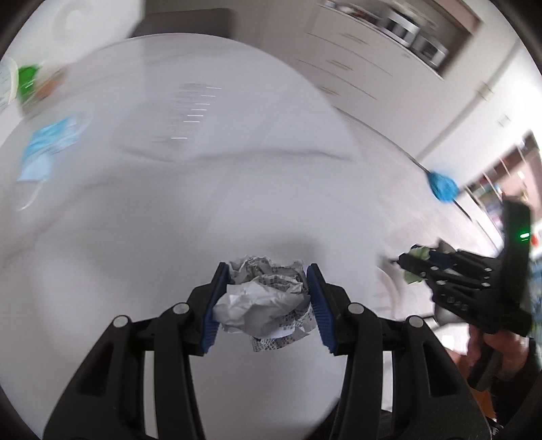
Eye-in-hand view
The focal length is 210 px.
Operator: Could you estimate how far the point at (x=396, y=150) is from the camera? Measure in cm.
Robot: 176.7 cm
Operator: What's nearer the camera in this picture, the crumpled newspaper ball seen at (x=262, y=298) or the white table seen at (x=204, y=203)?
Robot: the crumpled newspaper ball
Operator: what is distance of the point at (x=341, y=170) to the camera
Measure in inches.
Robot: 12.4 in
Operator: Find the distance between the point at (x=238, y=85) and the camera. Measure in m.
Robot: 0.357 m
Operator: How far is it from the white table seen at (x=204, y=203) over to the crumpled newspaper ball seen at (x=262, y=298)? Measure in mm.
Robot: 173 mm
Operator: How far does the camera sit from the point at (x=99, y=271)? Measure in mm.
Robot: 172 mm
